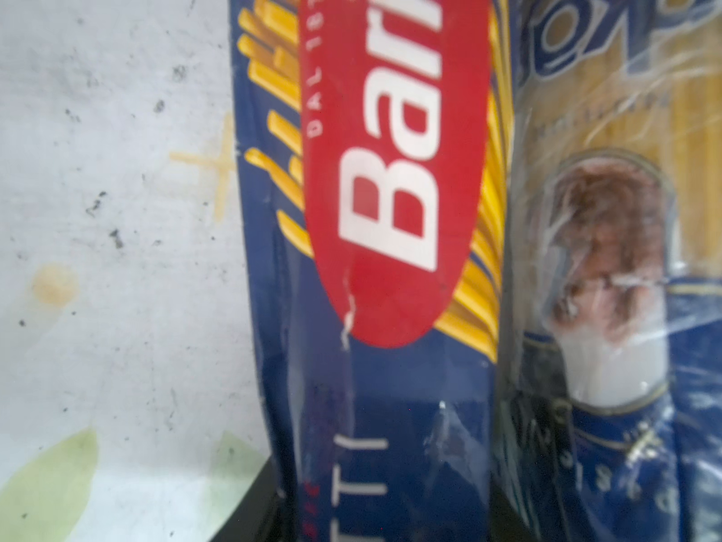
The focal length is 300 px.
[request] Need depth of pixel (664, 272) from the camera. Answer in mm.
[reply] Roughly 58mm.
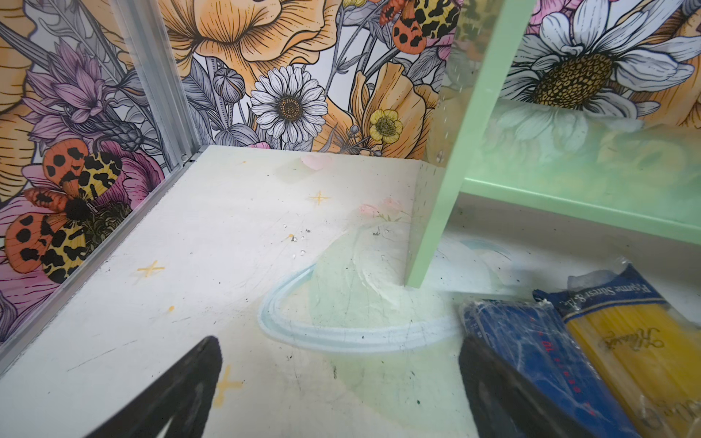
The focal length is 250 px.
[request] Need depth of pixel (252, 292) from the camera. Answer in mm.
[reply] Roughly 229mm.
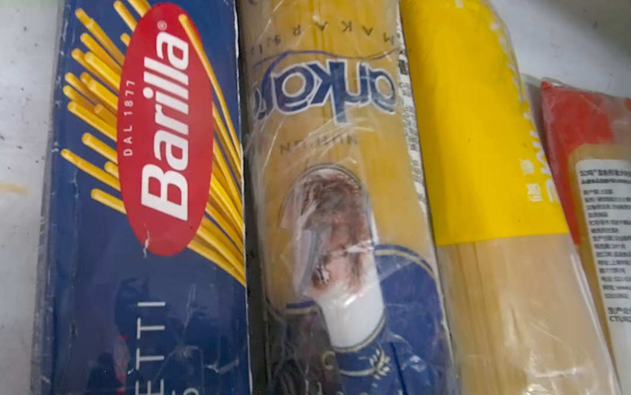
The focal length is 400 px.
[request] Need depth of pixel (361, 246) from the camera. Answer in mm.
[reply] Roughly 139mm.
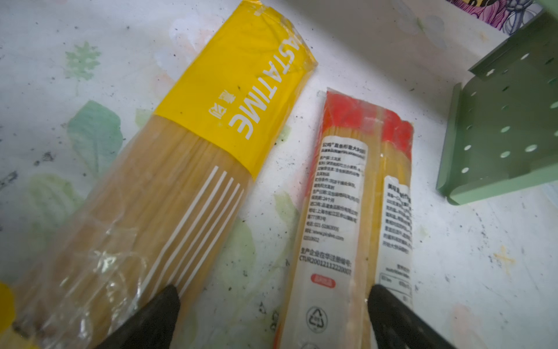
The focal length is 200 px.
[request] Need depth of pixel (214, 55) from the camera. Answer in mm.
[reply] Roughly 142mm.
